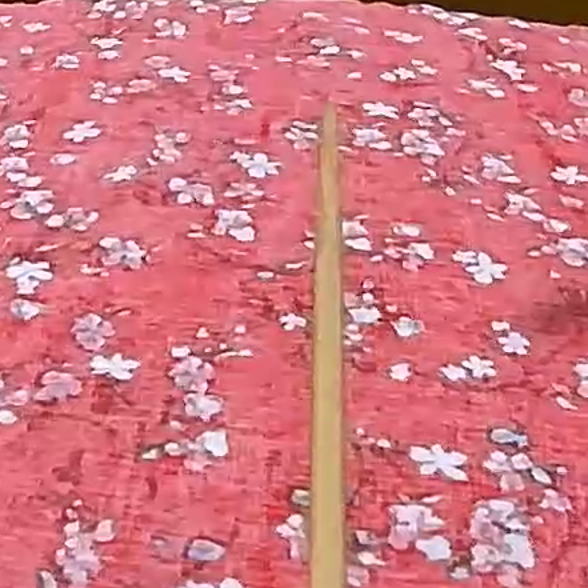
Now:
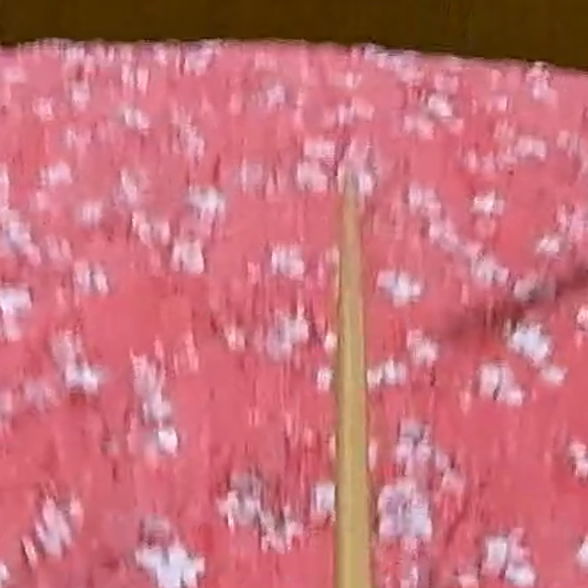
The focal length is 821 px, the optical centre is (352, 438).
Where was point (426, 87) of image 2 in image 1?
[492, 49]
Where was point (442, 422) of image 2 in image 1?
[538, 428]
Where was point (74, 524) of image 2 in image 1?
[102, 551]
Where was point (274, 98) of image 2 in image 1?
[326, 54]
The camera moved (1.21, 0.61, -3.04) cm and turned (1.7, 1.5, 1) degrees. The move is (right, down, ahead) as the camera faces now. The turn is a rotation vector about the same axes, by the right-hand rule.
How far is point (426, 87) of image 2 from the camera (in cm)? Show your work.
Match in image 1: (492, 49)
Lens distortion: too large to triangulate
Depth by eye ≈ 31.3 cm
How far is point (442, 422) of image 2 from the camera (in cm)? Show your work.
Match in image 1: (538, 428)
Lens distortion: small
Corrected for the turn = (538, 428) rotated by (-1.7, -1.5, -1) degrees = (516, 449)
Disparity in x = 516 - 442 = 74 px
Pixels from centre = 516 - 352 = 164 px
Depth = (focal length * move right - pixels from centre * move ahead) / disparity = (821 * 1.21 - 164 * (-3.04)) / 74 = (993.41 - (-498.56)) / 74 = 1491.97 / 74 = 20.2 cm
